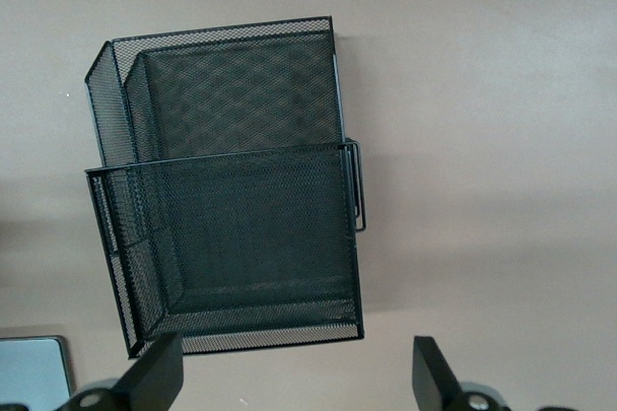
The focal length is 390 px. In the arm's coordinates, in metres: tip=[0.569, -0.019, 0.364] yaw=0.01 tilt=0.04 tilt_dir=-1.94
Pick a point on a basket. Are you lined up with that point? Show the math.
Basket: pixel (234, 221)
Spot straight below the gripper: (320, 205)
Error right in the image: about -0.114 m
Error up in the image: about -0.022 m
Image right, in the arm's axes = (cos(yaw), sin(yaw)) = (cos(0.01), sin(0.01)) = (1.000, 0.010)
Image up, in the arm's axes = (-sin(yaw), cos(yaw)) = (-0.010, 1.000)
Move = error right * image right + error up * image up = -0.114 * (1.000, 0.010) + (-0.022) * (-0.010, 1.000) = (-0.114, -0.023) m
Target = tip + move = (0.569, -0.019) + (-0.114, -0.023) = (0.455, -0.042) m
Length of the move = sqrt((-0.114)^2 + (-0.023)^2) = 0.116 m
Lined up (within 0.02 m)? 0.116 >= 0.02, so no
